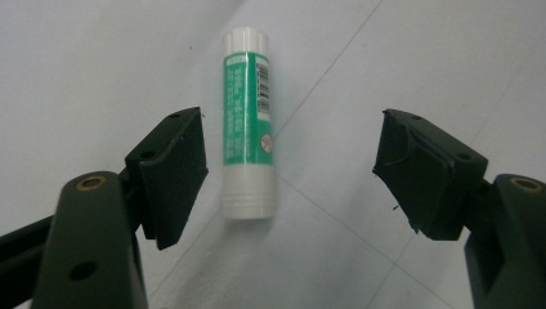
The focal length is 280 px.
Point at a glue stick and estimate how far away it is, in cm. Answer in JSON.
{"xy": [249, 122], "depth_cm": 13.2}
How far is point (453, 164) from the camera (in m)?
0.074
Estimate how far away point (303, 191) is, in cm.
15.2
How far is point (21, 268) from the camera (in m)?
0.062
